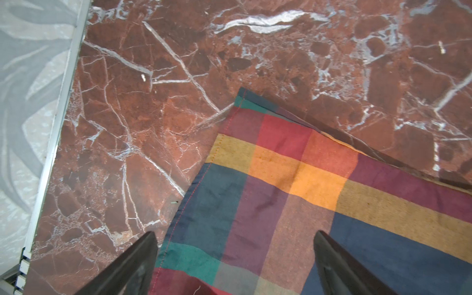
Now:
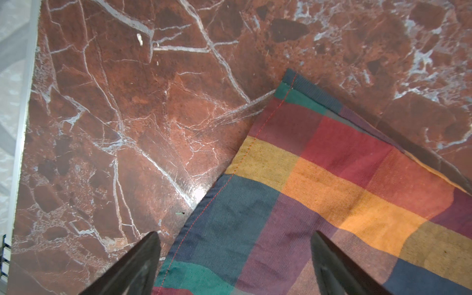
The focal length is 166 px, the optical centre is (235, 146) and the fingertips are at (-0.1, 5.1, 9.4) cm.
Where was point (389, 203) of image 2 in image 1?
[317, 168]
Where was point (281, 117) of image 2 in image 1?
[239, 118]
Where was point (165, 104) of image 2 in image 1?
[161, 119]
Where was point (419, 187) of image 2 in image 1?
[333, 154]
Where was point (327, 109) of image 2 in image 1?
[267, 109]
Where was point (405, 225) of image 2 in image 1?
[333, 185]
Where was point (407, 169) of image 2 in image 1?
[323, 142]
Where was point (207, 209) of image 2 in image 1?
[194, 194]
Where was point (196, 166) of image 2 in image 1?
[185, 162]
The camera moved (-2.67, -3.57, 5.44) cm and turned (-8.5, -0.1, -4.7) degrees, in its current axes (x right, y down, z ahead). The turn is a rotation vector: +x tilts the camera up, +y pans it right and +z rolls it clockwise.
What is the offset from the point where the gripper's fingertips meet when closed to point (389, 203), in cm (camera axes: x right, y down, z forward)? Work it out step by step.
In image 1: (317, 168)
Lens distortion: small
With the camera's turn undone = (317, 168) rotated by (8.5, 0.1, 4.7) degrees = (315, 150)
Parallax in x = 315 − 389 = -74 px
Pixels from centre = 315 − 235 = 80 px
Depth = (focal length × move right − pixels from centre × move ahead) ÷ parallax = (166 × (-2.67) − 80 × 5.44) ÷ (-74) = (-443.22 − 435.2) ÷ (-74) = -878.42 ÷ (-74) = 11.9 cm
Right of the camera ≈ 11.1 cm
Down from the camera ≈ 3.8 cm
Offset = (right, down, depth) − fingertips = (11.1, 3.8, 11.9) − (-0.1, 5.1, 9.4) = (11.2, -1.3, 2.5) cm
If I closed now, would that point be between the fingertips? no
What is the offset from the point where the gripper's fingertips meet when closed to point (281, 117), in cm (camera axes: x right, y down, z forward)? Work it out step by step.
In image 1: (239, 118)
Lens distortion: small
With the camera's turn undone = (239, 118) rotated by (8.5, 0.1, 4.7) degrees = (243, 92)
Parallax in x = 243 − 281 = -38 px
Pixels from centre = 243 − 235 = 8 px
Depth = (focal length × move right − pixels from centre × move ahead) ÷ parallax = (166 × (-2.67) − 8 × 5.44) ÷ (-38) = (-443.22 − 43.52) ÷ (-38) = -486.74 ÷ (-38) = 12.8 cm
Right of the camera = (x − centre x) × depth ÷ focal length = (281 − 235) × 12.8 ÷ 166 = 3.5 cm
Down from the camera = (y − centre y) × depth ÷ focal length = (117 − 146) × 12.8 ÷ 166 = -2.2 cm
Offset = (right, down, depth) − fingertips = (3.5, -2.2, 12.8) − (-0.1, 5.1, 9.4) = (3.6, -7.3, 3.4) cm
If I closed now, would that point be between the fingertips? no
